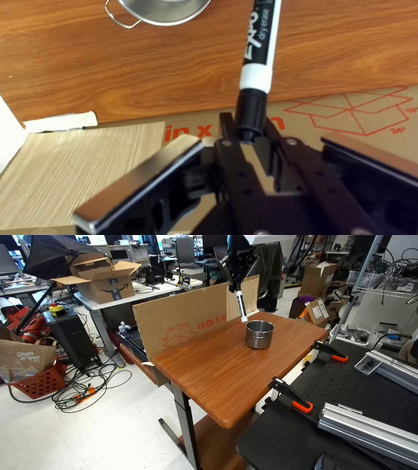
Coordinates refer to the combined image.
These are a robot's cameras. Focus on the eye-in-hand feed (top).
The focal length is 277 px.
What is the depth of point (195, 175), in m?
0.12
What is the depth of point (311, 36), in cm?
32.7
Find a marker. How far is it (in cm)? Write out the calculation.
Pixel: (261, 27)
Edges: (245, 50), (274, 54)
Size in the image = √((274 − 245)² + (54 − 50)²) = 29 px
True size ≈ 1.7 cm
Depth = focal length × true size ÷ size in the image = 277 × 1.7 ÷ 29 = 16.2 cm
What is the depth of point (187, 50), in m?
0.34
